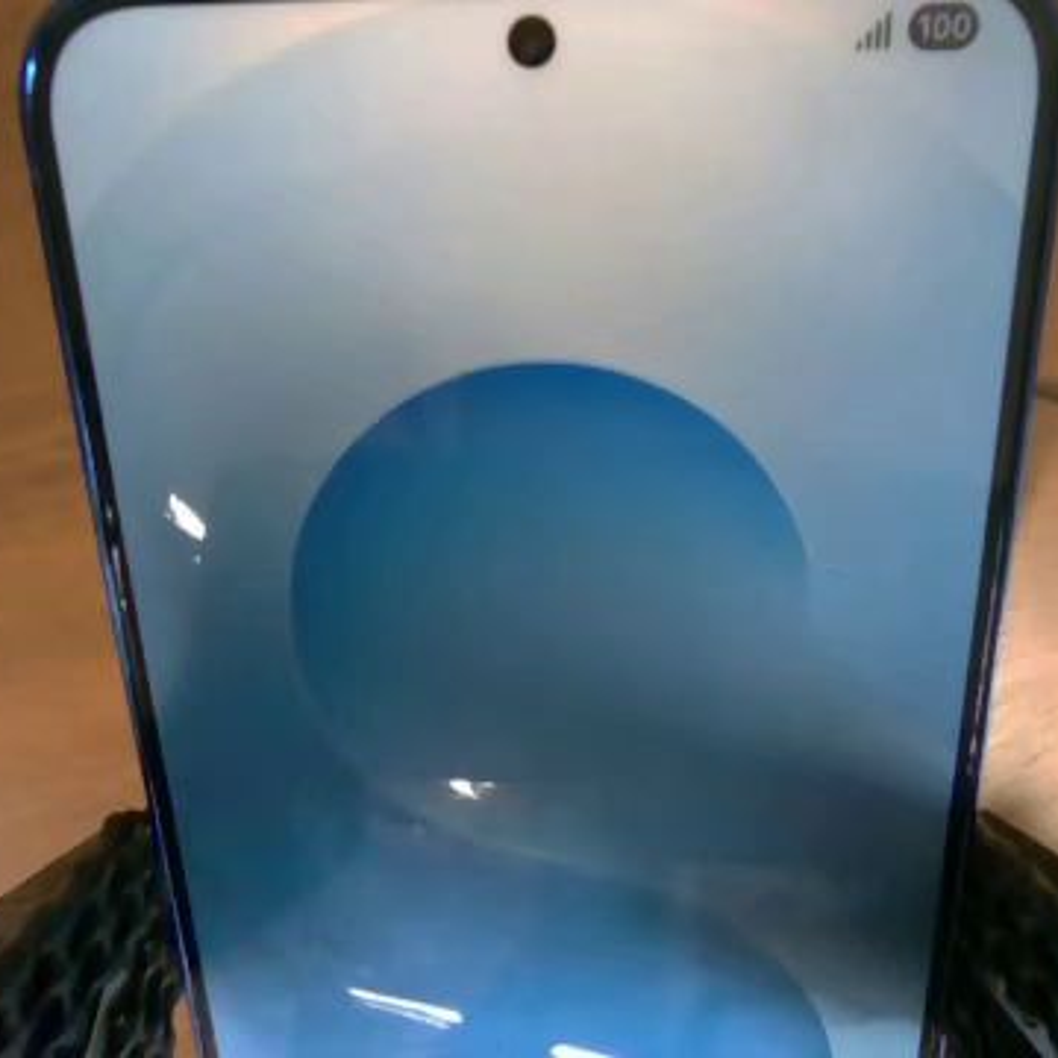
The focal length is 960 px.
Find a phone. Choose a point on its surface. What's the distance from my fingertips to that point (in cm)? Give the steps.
Where the fingertips would meet: at (559, 868), depth ~ 9.5 cm
Phone: at (551, 280), depth ~ 7.2 cm
Ahead = object depth - fingertip depth = 7.2 - 9.5 = -2.3 cm
Right of the fingertips ~ 0.0 cm
Down from the fingertips ~ -5.2 cm
Straight-line distance = sqrt(ahead**2 + right**2 + down**2) = sqrt((-2.3)**2 + 0.0**2 + (-5.2)**2) = 5.7 cm
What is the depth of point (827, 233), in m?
0.070
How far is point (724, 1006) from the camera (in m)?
0.090
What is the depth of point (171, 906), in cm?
9.0
